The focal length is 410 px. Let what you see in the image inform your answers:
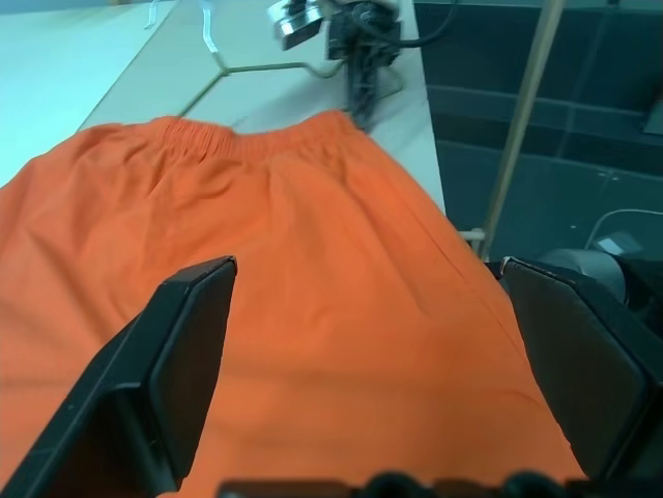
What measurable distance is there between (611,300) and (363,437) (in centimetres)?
15.9

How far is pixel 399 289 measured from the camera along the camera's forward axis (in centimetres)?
25.1

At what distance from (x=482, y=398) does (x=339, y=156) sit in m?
0.209

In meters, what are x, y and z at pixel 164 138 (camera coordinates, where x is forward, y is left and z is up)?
(0.379, 0.152, 0.104)

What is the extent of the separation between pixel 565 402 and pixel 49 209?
1.261 feet

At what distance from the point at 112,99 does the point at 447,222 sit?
440 mm

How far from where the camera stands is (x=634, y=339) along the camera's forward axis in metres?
0.065

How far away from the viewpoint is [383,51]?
14.30 inches

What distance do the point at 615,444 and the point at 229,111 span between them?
0.448 meters

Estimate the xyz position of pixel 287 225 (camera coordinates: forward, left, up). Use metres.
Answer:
(0.301, 0.030, 0.018)

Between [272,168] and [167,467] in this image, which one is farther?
[272,168]

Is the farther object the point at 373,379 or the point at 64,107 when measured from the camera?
the point at 64,107

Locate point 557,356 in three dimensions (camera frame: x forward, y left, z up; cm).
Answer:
(8.1, -4.6, -2.1)

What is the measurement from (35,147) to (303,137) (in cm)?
30.6

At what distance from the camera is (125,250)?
308 millimetres

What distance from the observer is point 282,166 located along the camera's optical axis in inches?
13.35

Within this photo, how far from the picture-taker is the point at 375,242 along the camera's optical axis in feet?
0.908

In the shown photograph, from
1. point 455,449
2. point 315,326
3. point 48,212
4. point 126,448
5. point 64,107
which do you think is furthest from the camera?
point 64,107

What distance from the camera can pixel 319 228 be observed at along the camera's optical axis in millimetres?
294

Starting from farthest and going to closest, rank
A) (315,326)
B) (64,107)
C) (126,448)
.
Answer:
(64,107) > (315,326) > (126,448)

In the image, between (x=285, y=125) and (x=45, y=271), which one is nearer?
(x=45, y=271)

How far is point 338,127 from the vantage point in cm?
35.2

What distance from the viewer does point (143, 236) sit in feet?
1.030
